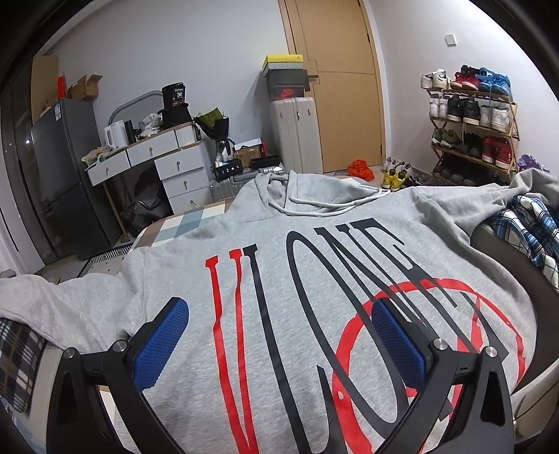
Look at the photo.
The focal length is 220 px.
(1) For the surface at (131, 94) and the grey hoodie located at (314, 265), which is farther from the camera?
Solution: the surface at (131, 94)
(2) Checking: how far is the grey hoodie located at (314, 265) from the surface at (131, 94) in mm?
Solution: 2028 mm
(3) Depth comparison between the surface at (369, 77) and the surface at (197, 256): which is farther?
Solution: the surface at (369, 77)
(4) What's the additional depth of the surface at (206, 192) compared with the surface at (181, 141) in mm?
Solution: 187 mm
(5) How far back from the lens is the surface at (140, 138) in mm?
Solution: 1127 mm
